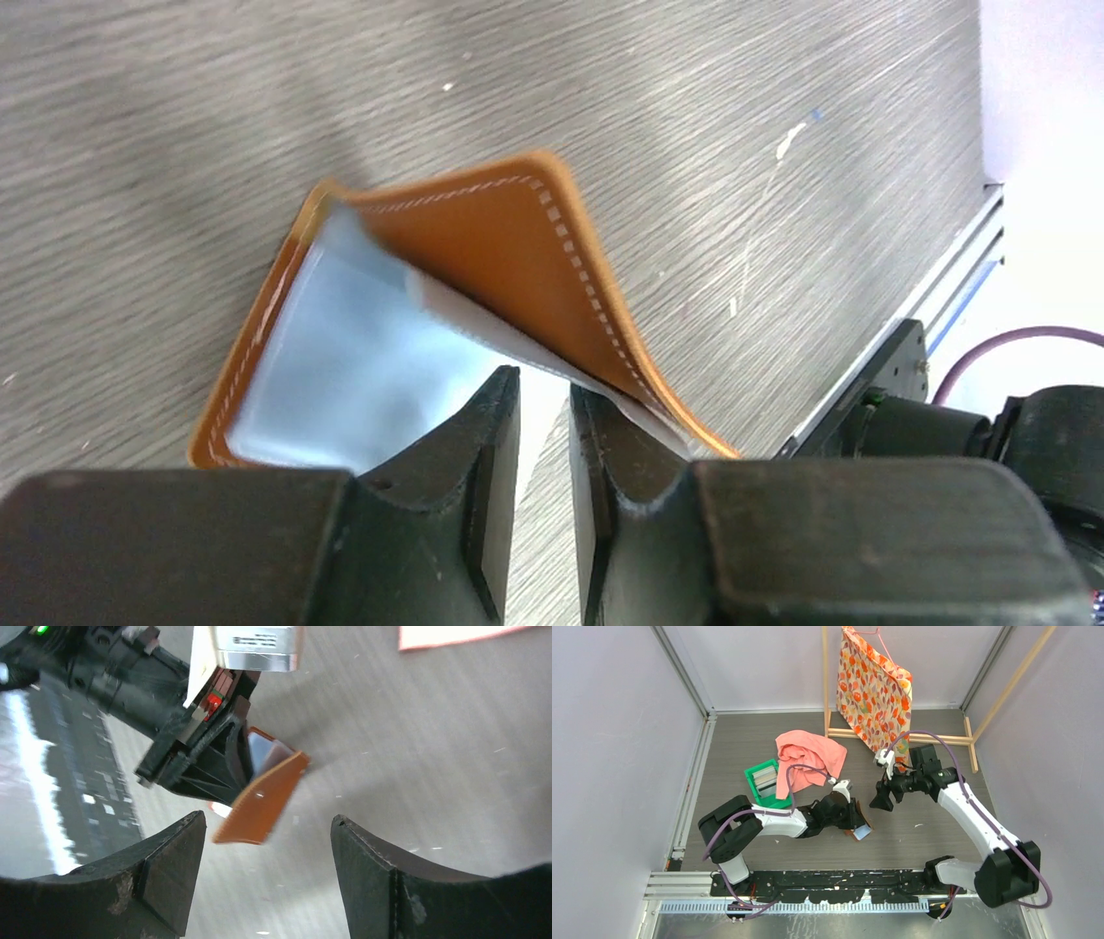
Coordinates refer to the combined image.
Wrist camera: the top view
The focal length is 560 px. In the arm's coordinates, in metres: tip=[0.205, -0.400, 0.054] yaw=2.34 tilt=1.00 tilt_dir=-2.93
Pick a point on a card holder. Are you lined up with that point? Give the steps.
Card holder: at (495, 248)
Spot straight below the gripper: (542, 383)
Offset right in the image ≈ -0.034 m
Offset up in the image ≈ 0.034 m
Image right, in the arm's axes = (cos(yaw), sin(yaw)) = (cos(2.34), sin(2.34)) = (-0.696, 0.718)
Image up, in the arm's axes = (-sin(yaw), cos(yaw)) = (-0.718, -0.696)
Move = offset right × image right + offset up × image up = -0.034 × (-0.696, 0.718) + 0.034 × (-0.718, -0.696) = (-0.001, -0.048) m
Target = tip + move = (0.205, -0.400) + (-0.001, -0.048) = (0.204, -0.448) m
Length of the move = √((-0.001)² + (-0.048)²) = 0.048 m
Lined up (within 0.02 m)? 0.048 ≥ 0.02, so no
